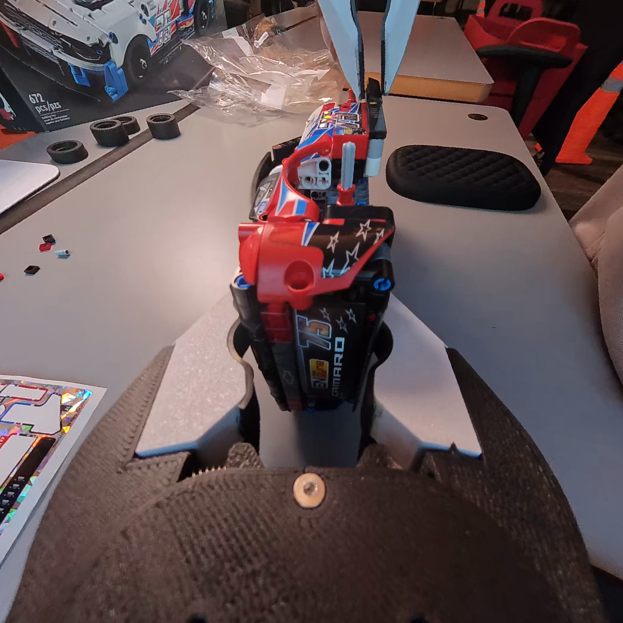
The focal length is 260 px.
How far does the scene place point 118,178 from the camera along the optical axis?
33.7 cm

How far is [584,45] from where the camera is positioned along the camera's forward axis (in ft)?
2.621

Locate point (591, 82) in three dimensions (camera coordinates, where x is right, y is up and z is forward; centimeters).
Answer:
(82.8, 67.6, 77.3)

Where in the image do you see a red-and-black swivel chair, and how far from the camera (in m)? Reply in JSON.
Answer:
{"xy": [526, 47], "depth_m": 0.700}

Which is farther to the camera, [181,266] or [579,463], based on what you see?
[181,266]

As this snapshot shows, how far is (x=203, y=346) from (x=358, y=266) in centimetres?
5.9

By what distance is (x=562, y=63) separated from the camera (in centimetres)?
70.5

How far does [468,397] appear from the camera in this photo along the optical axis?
0.240 ft

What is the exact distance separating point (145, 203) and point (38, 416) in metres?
0.240

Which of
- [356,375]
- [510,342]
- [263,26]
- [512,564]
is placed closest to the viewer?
[512,564]

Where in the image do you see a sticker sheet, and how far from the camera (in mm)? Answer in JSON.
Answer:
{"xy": [37, 434], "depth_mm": 155}

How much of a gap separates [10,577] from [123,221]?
0.923 ft

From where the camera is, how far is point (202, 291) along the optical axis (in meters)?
0.228

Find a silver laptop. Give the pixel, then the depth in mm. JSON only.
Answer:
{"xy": [23, 182], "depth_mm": 320}

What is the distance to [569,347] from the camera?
203mm

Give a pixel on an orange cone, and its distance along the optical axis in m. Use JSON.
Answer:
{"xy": [593, 111], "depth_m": 1.850}

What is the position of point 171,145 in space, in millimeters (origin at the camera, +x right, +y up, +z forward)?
(-213, 252, 398)

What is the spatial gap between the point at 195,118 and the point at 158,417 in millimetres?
572

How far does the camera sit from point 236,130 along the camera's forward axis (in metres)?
0.440

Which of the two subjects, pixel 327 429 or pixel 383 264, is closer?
pixel 383 264

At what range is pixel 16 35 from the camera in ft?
1.142
